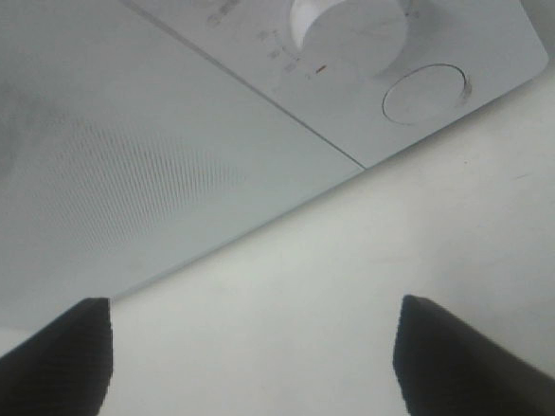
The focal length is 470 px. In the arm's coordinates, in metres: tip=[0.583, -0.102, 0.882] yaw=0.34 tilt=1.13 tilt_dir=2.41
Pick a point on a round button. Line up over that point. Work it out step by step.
Round button: at (422, 92)
Going straight down, the gripper lands at: (462, 399)
Offset right in the picture ≈ 0.035 m, after correcting for the viewing angle (in raw pixels, the point is left of the landing spot)
Offset up in the picture ≈ 0.106 m
Picture right, in the arm's axes = (cos(yaw), sin(yaw)) = (cos(0.34), sin(0.34)) = (0.943, 0.333)
Picture up, in the arm's axes = (-sin(yaw), cos(yaw)) = (-0.333, 0.943)
Move = offset right × picture right + offset up × picture up = 0.035 × (0.943, 0.333) + 0.106 × (-0.333, 0.943) = (-0.002, 0.112) m
New position = tip + move = (0.583, -0.102) + (-0.002, 0.112) = (0.581, 0.010) m
Distance to move = √((-0.002)² + 0.112²) = 0.112 m
Already lined up (within 0.02 m)? 0.112 ≥ 0.02, so no
